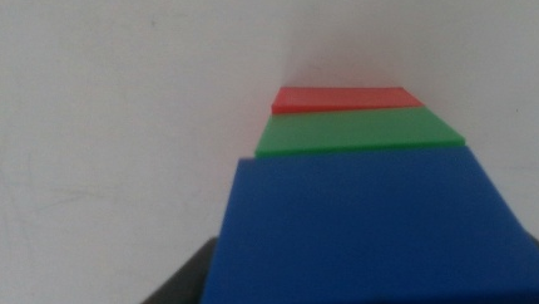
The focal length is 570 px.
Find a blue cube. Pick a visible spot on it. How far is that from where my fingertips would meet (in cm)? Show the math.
Where the fingertips would meet: at (371, 278), depth ≈ 11.9 cm
Blue cube: at (380, 261), depth ≈ 9.6 cm
Forward = object depth - fingertip depth = 9.6 - 11.9 = -2.3 cm
Right of the fingertips ≈ 0.1 cm
Down from the fingertips ≈ -0.9 cm
Total distance = sqrt(forward^2 + right^2 + down^2) = sqrt((-2.3)^2 + 0.1^2 + (-0.9)^2) = 2.5 cm
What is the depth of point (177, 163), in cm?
22.9
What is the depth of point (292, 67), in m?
0.226
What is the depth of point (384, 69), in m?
0.229
